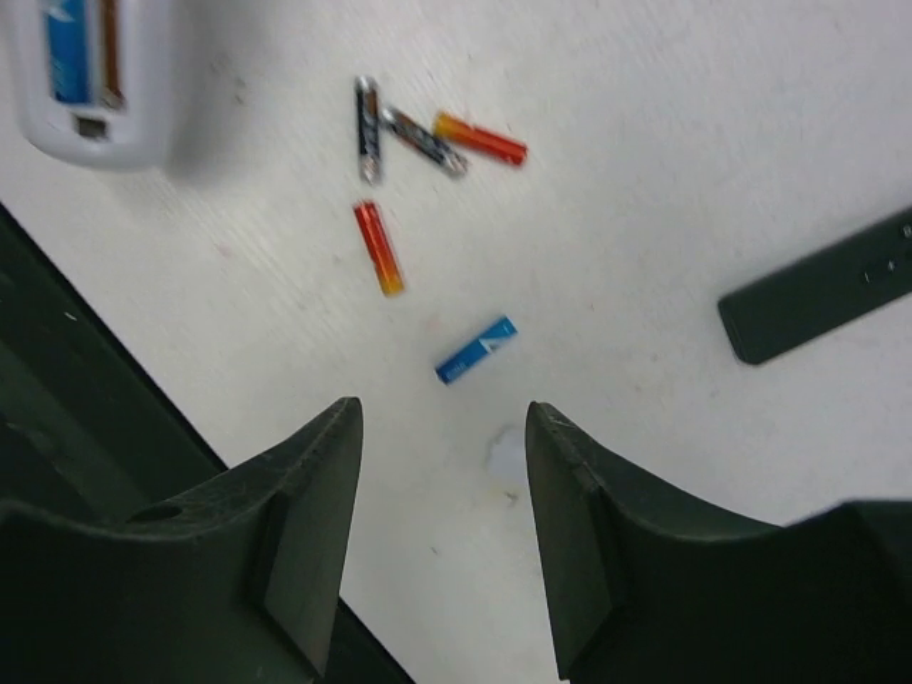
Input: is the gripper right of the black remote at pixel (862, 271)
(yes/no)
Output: No.
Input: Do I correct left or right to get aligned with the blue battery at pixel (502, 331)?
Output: Easy: right.
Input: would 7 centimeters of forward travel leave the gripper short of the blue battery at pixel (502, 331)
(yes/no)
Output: Yes.
